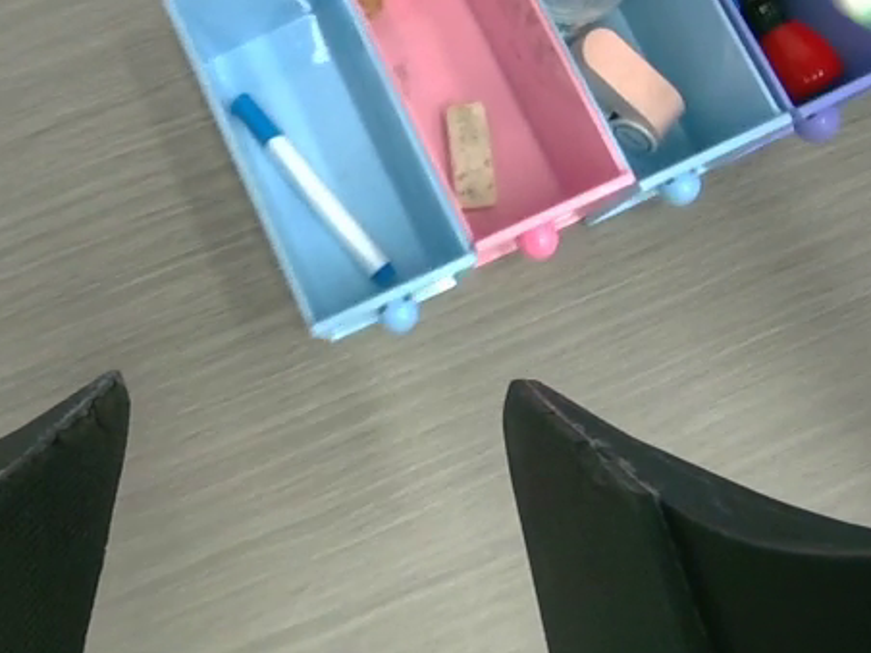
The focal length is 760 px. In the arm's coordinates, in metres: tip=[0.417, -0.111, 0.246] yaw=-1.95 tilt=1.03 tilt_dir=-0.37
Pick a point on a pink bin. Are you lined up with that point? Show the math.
Pink bin: pixel (461, 31)
Where the gripper would land if lowered straight down: (337, 404)
Error right in the picture ≈ 0.066 m
Error up in the picture ≈ 0.195 m
Picture right, in the arm's axes = (cos(yaw), sin(yaw)) = (cos(-1.95), sin(-1.95)) = (-0.370, -0.929)
Picture up, in the arm's axes = (-sin(yaw), cos(yaw)) = (0.929, -0.370)
Move = error right · picture right + error up · picture up = 0.066 · (-0.370, -0.929) + 0.195 · (0.929, -0.370) = (0.157, -0.133) m
Target = tip + move = (0.417, -0.111) + (0.157, -0.133) = (0.574, -0.244) m
Distance to move = √(0.157² + (-0.133)²) = 0.206 m
Lined up (within 0.02 m)? 0.206 ≥ 0.02, so no
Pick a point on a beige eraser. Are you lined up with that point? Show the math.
Beige eraser: pixel (475, 178)
Where the gripper would land if lowered straight down: (337, 404)
Error right in the picture ≈ 0.070 m
Error up in the picture ≈ 0.112 m
Picture right, in the arm's axes = (cos(yaw), sin(yaw)) = (cos(-1.95), sin(-1.95)) = (-0.370, -0.929)
Picture up, in the arm's axes = (-sin(yaw), cos(yaw)) = (0.929, -0.370)
Move = error right · picture right + error up · picture up = 0.070 · (-0.370, -0.929) + 0.112 · (0.929, -0.370) = (0.078, -0.106) m
Target = tip + move = (0.417, -0.111) + (0.078, -0.106) = (0.495, -0.217) m
Distance to move = √(0.078² + (-0.106)²) = 0.132 m
Lined up (within 0.02 m)? 0.132 ≥ 0.02, so no
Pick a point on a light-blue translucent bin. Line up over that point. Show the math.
Light-blue translucent bin: pixel (268, 24)
Where the gripper would land if lowered straight down: (337, 404)
Error right in the picture ≈ -0.035 m
Error up in the picture ≈ 0.195 m
Picture right, in the arm's axes = (cos(yaw), sin(yaw)) = (cos(-1.95), sin(-1.95)) = (-0.370, -0.929)
Picture up, in the arm's axes = (-sin(yaw), cos(yaw)) = (0.929, -0.370)
Move = error right · picture right + error up · picture up = -0.035 · (-0.370, -0.929) + 0.195 · (0.929, -0.370) = (0.194, -0.040) m
Target = tip + move = (0.417, -0.111) + (0.194, -0.040) = (0.611, -0.151) m
Distance to move = √(0.194² + (-0.040)²) = 0.198 m
Lined up before moving (within 0.02 m)? 0.198 ≥ 0.02, so no
